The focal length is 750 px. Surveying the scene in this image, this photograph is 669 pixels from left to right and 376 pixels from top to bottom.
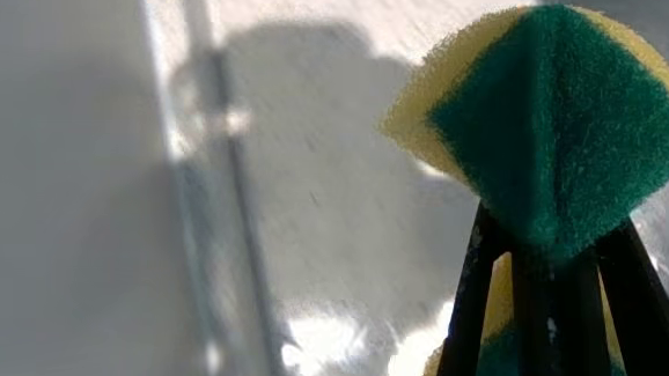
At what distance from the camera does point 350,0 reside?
1.220ft

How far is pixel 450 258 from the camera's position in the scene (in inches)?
14.23

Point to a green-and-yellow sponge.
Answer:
[551,123]

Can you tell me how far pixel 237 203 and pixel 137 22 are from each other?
0.091 m

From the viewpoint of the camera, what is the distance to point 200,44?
1.140ft

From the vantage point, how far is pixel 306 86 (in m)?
0.370

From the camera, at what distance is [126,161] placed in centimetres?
27.8

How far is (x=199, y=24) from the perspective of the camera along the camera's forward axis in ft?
1.162

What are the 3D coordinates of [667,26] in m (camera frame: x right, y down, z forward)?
(0.271, -0.134, 0.586)

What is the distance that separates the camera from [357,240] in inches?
14.37

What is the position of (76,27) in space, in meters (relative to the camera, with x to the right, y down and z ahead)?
(-0.079, -0.050, 0.261)

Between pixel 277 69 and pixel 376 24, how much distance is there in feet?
0.171

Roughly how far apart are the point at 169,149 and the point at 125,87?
0.038 m

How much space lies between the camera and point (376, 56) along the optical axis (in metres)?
0.370

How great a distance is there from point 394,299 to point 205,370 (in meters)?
0.095
